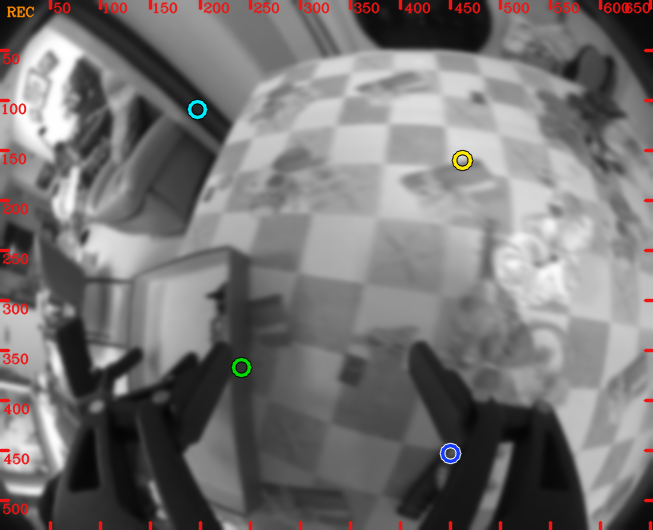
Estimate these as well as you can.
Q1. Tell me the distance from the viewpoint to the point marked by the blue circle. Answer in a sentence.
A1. It's about 14.5 centimeters away.

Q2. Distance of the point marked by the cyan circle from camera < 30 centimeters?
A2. No

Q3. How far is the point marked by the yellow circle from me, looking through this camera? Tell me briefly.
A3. 20.4 centimeters from the camera.

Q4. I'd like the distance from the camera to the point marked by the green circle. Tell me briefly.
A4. About 22.3 centimeters from the camera.

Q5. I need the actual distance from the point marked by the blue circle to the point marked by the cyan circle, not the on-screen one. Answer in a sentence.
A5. I'd say 111.3 centimeters.

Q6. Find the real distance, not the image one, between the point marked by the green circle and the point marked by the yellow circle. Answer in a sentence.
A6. The distance is about 30.1 centimeters.

